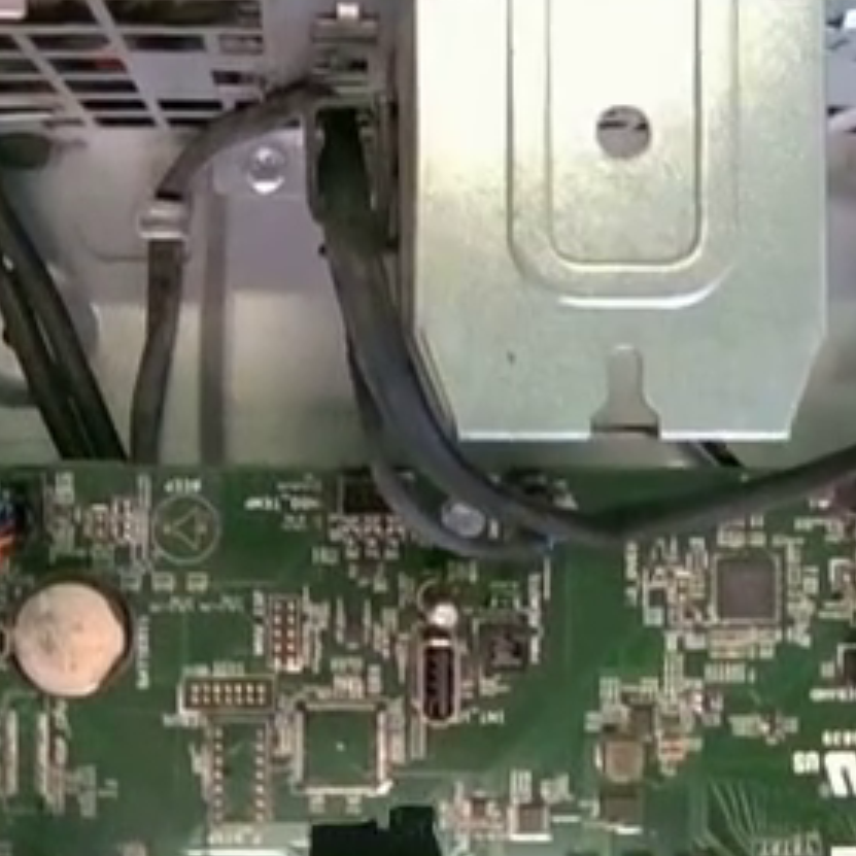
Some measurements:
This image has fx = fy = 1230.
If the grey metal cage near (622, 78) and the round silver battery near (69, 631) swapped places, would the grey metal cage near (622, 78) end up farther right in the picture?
No.
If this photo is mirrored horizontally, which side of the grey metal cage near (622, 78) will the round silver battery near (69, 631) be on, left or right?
Right.
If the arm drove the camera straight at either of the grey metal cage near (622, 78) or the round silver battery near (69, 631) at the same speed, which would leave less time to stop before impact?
The grey metal cage.
